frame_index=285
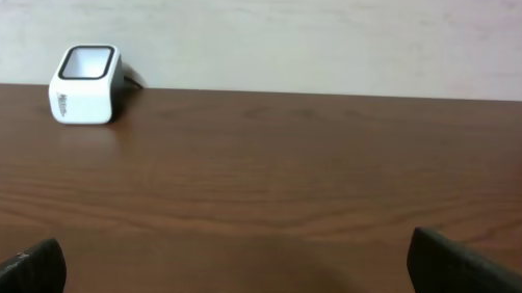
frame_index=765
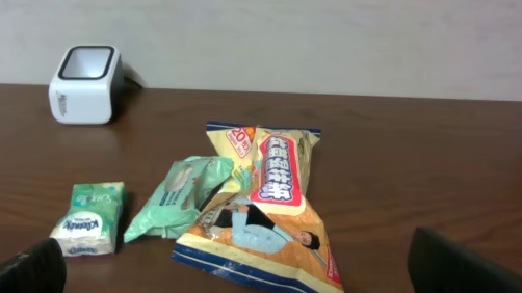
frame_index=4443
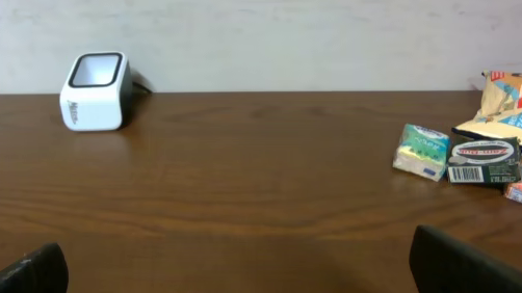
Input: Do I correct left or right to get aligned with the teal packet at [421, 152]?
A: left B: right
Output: B
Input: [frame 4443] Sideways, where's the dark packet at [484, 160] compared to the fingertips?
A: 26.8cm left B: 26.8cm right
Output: B
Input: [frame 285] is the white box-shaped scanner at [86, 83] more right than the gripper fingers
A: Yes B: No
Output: B
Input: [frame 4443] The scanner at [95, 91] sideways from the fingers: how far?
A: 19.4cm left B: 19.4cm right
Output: A
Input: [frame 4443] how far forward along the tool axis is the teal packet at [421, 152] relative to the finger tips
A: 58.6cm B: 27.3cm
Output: B
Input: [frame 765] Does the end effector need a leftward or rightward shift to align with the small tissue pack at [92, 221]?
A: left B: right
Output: A
